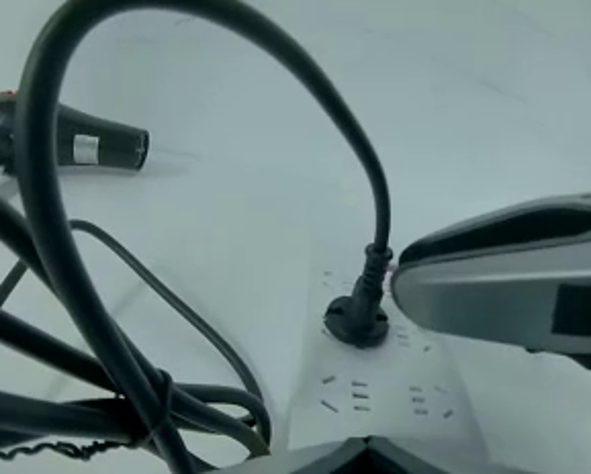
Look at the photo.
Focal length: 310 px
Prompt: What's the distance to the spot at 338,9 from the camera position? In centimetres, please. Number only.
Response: 35

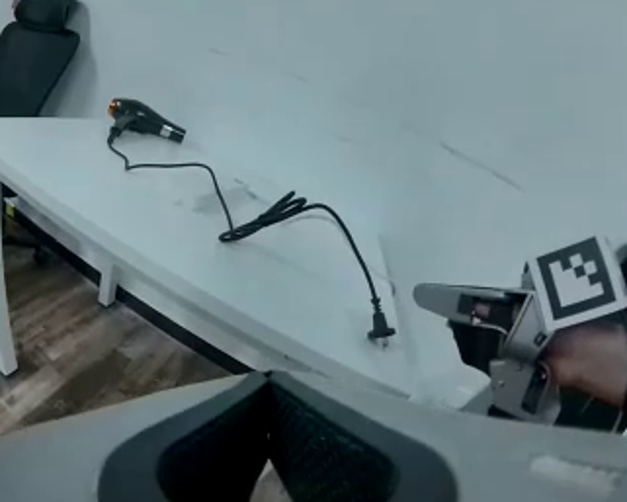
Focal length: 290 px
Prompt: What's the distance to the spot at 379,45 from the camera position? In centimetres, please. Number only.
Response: 70

